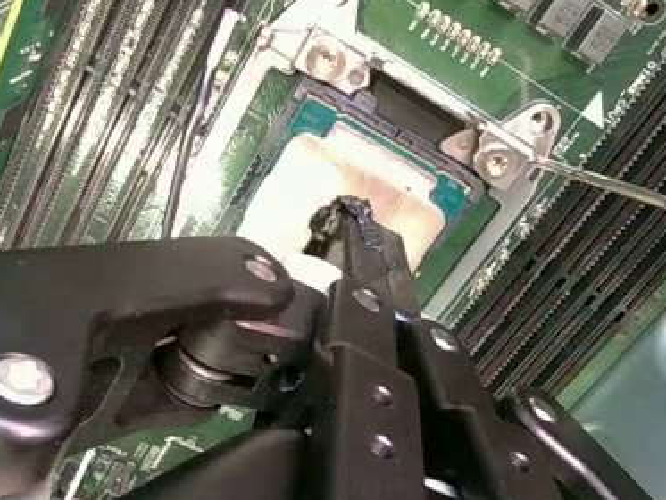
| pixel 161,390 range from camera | 11 centimeters |
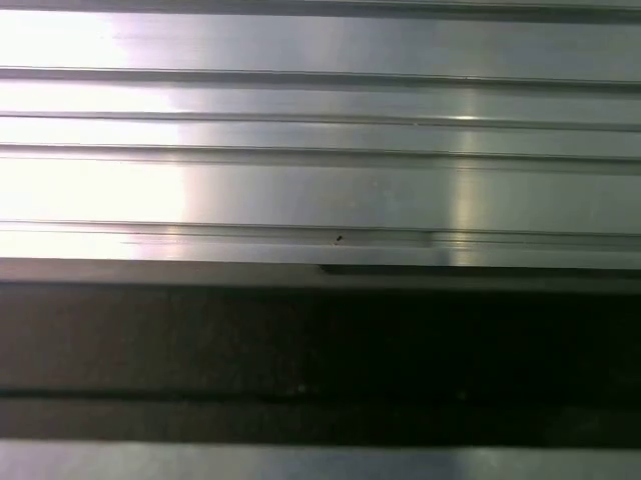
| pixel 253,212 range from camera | 22 centimeters |
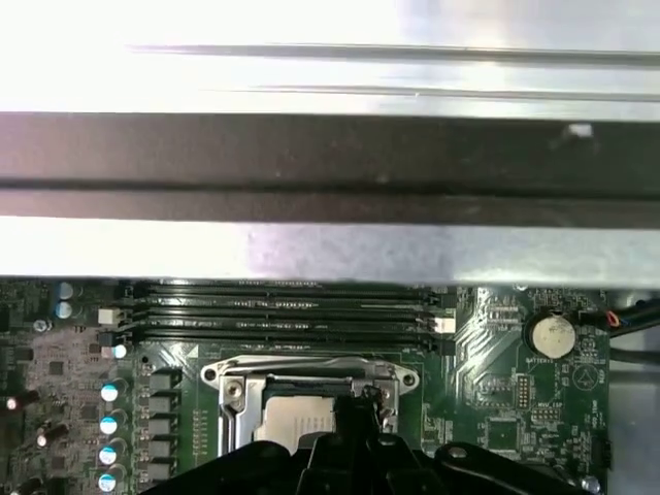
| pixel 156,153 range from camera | 4 centimeters |
